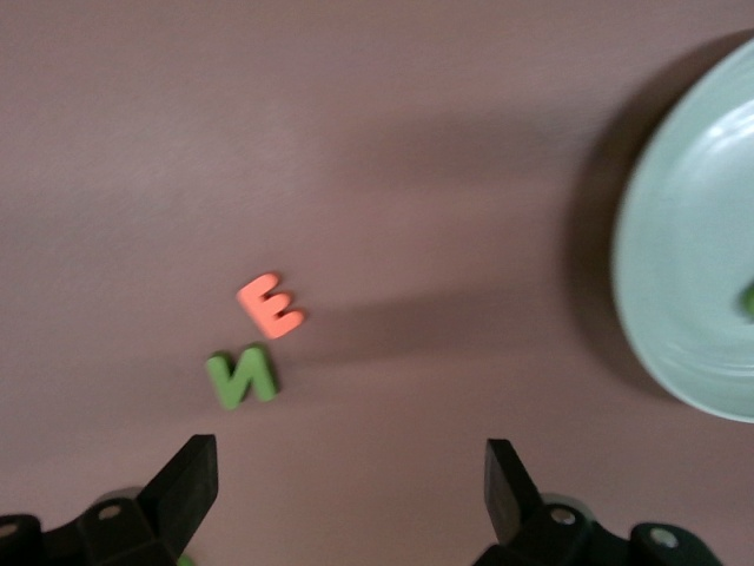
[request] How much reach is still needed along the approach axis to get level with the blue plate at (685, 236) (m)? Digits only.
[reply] 0.076
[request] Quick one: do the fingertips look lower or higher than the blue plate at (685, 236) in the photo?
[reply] lower
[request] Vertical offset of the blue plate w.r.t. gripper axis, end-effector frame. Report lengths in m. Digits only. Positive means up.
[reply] 0.082
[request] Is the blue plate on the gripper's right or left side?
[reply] right
